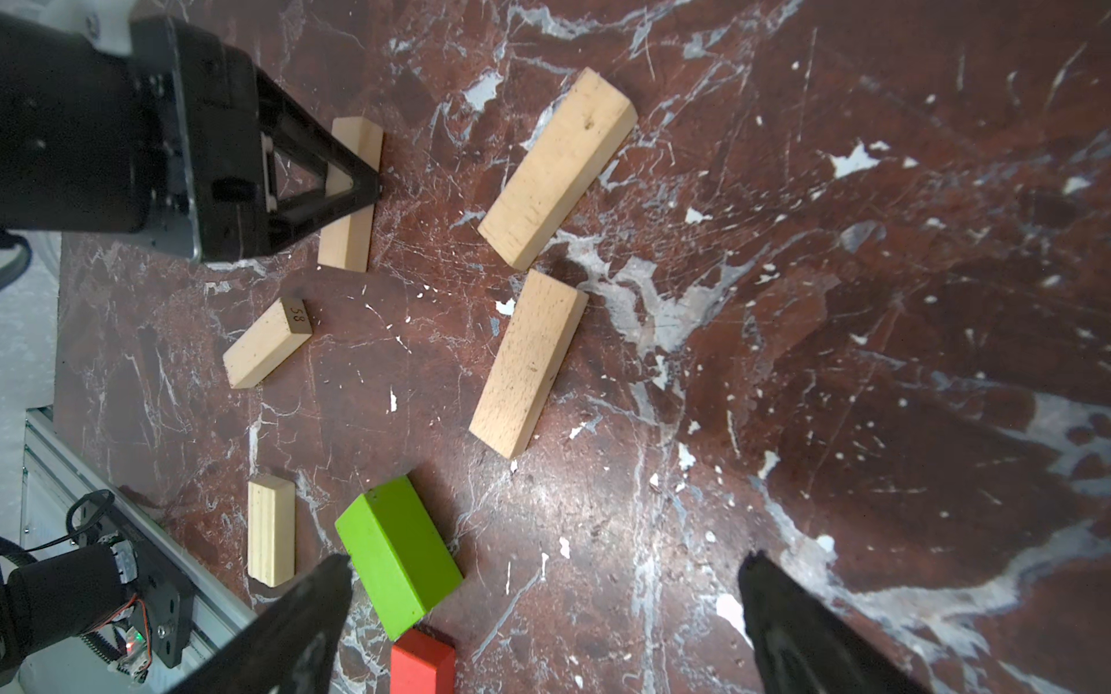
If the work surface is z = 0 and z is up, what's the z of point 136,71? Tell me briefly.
Its height is 0.104 metres.
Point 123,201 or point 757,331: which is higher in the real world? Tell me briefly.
It's point 123,201.
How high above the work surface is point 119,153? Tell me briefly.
Its height is 0.109 metres.
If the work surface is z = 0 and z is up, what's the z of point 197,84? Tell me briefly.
Its height is 0.098 metres.
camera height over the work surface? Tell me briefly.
It's 0.163 metres up.
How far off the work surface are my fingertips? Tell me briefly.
The drop is 0.079 metres.
